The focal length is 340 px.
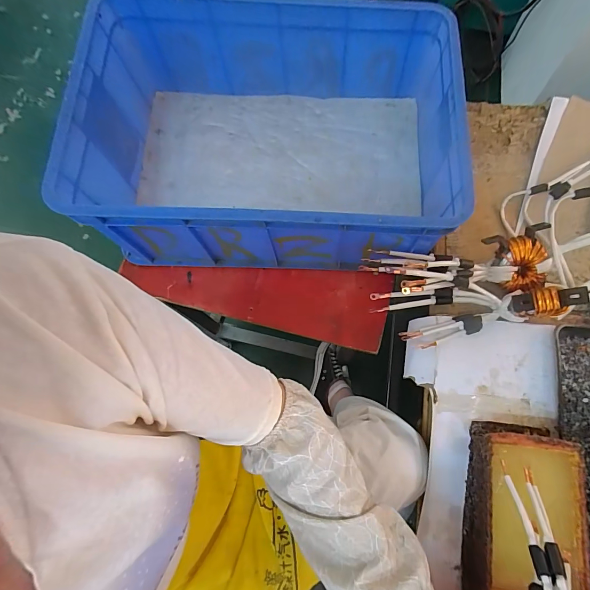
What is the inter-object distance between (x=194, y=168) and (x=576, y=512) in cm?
84.9

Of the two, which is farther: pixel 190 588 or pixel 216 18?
pixel 216 18

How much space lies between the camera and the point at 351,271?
658mm

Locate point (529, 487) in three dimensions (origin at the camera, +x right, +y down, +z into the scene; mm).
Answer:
(302, 248, 394)

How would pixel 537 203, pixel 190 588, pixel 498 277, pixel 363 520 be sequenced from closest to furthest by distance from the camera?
1. pixel 363 520
2. pixel 190 588
3. pixel 498 277
4. pixel 537 203

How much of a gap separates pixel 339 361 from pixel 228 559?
54.5 centimetres

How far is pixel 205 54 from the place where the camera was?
0.726 metres

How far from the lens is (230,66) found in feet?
2.461

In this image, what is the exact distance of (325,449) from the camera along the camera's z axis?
1.065 ft

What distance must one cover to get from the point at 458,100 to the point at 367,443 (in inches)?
21.71

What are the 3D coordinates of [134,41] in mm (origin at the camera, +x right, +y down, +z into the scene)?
(-292, -473, 711)

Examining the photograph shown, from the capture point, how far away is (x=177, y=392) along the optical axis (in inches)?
9.87

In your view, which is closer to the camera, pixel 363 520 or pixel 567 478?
pixel 363 520

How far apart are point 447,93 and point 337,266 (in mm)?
340

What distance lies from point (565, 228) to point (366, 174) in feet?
1.323

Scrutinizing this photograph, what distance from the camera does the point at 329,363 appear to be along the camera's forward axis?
899 millimetres

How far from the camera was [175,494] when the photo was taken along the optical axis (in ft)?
0.818

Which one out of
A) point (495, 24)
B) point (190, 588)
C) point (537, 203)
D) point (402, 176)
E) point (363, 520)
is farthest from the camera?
point (495, 24)

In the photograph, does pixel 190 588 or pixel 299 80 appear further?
pixel 299 80

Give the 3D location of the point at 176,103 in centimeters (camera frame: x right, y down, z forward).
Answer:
(-24.5, -40.7, 79.5)

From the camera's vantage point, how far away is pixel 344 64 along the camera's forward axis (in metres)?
0.701

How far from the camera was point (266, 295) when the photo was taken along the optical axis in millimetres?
664

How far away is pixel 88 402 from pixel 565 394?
61.9 centimetres
